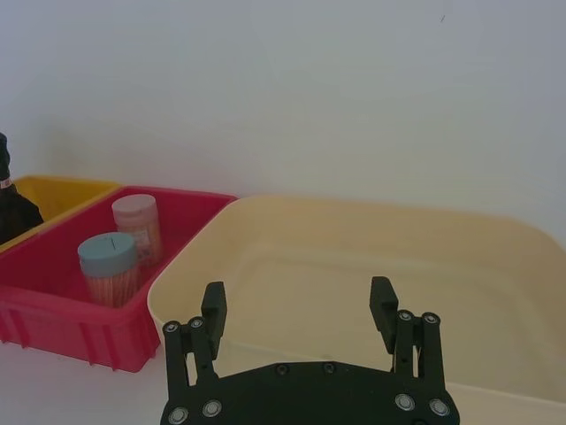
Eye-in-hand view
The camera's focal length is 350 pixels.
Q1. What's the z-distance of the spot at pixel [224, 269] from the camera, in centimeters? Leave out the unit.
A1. 40.3

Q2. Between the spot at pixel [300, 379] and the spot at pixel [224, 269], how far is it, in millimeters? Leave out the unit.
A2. 304

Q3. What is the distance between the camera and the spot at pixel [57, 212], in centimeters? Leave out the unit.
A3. 53.8

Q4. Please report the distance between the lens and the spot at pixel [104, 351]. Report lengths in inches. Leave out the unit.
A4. 11.3

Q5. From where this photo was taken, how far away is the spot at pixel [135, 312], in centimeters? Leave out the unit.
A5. 26.5

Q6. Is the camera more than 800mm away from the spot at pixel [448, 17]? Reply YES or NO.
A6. NO.

